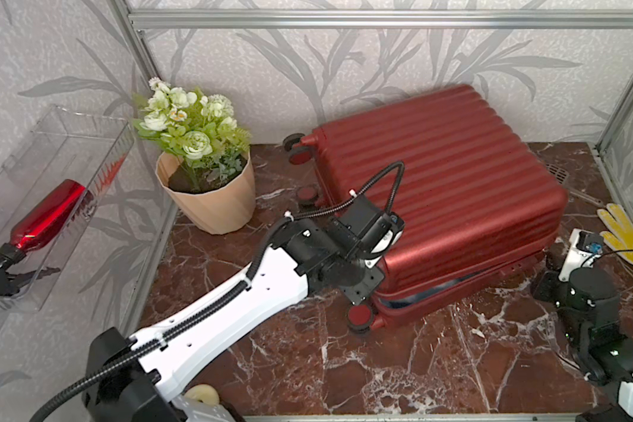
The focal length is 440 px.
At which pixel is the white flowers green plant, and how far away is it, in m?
(212, 145), 0.870 m
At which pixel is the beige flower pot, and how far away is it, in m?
(215, 196), 0.912 m
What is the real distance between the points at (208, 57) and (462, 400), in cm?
93.9
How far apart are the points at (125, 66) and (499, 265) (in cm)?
92.1
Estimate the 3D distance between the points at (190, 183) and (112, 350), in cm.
59.1
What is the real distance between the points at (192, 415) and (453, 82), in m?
0.908
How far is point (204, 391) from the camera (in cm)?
79.8
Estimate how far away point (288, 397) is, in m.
0.819
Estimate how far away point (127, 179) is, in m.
1.001
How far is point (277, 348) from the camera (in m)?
0.876
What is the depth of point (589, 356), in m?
0.616
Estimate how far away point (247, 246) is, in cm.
102.8
